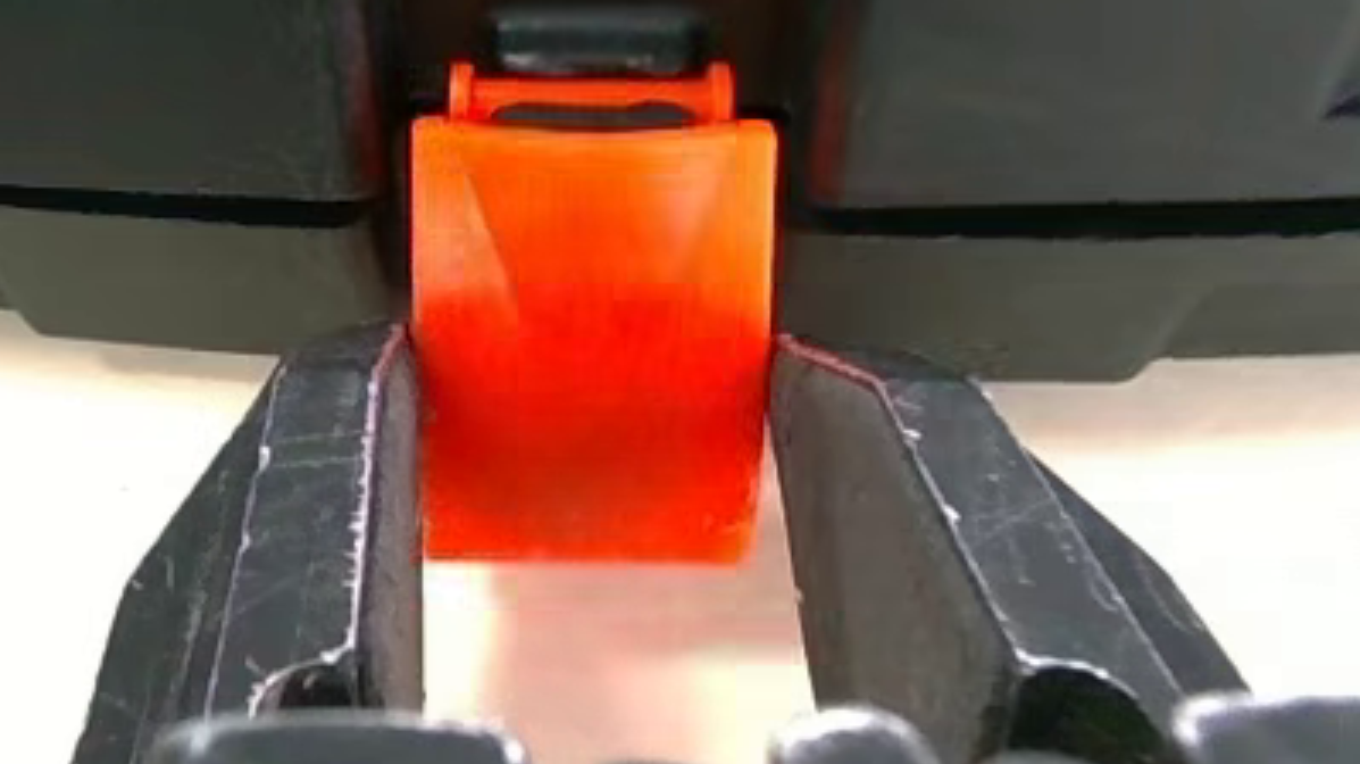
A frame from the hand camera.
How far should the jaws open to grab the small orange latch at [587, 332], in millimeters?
28 mm

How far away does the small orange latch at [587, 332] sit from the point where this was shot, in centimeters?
10.2 cm

